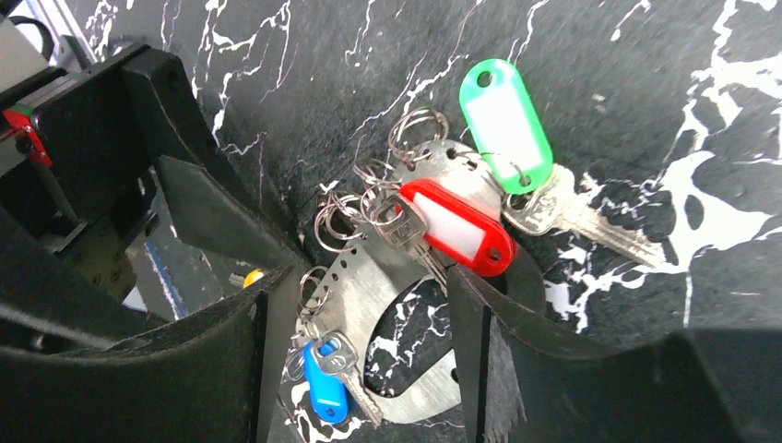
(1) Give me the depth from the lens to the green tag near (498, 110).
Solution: 136 millimetres
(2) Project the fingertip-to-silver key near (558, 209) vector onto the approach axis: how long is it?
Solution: 7 millimetres
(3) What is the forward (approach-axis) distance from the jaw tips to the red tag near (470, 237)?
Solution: 7 millimetres
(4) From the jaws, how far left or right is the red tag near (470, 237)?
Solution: right by 36 millimetres
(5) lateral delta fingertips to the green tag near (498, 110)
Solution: right by 45 millimetres
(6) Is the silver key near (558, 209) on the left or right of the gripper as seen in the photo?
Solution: right
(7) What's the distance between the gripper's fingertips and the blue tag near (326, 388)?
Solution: 95 millimetres
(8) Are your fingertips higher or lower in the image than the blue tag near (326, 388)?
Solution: higher
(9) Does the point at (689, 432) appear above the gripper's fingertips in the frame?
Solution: no
